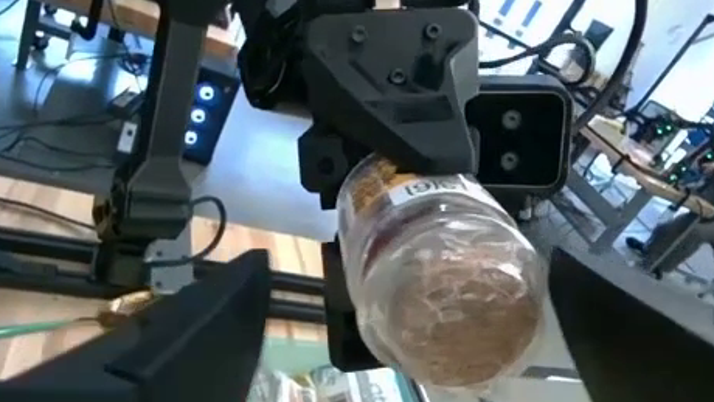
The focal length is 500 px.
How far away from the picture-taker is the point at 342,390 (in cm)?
56.9

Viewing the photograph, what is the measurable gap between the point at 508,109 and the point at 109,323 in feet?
1.683

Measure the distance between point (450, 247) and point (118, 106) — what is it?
2.420m

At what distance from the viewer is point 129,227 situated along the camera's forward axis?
0.530 meters

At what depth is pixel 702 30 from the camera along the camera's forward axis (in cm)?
370.7

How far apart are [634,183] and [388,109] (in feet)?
12.301

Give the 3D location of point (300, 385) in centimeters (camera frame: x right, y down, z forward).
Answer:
(-6.1, 20.0, 55.4)

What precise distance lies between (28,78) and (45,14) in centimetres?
40.6

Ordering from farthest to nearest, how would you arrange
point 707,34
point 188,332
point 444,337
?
point 707,34 → point 444,337 → point 188,332

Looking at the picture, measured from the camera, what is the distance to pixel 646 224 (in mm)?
3632

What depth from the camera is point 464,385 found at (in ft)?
0.318

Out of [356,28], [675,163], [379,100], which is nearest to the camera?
[379,100]

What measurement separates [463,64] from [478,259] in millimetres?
90

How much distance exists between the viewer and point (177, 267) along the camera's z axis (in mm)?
622

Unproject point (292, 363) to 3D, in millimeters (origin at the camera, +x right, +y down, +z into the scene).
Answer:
(-75, 192, 604)

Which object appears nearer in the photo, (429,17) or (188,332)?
(188,332)

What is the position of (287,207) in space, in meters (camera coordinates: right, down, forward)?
(-0.324, 0.028, 2.414)

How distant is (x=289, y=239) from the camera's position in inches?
32.68

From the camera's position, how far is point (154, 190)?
1.718 feet

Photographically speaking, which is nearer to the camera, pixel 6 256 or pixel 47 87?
pixel 6 256

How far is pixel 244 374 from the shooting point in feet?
0.302

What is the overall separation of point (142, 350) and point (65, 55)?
277.2 centimetres
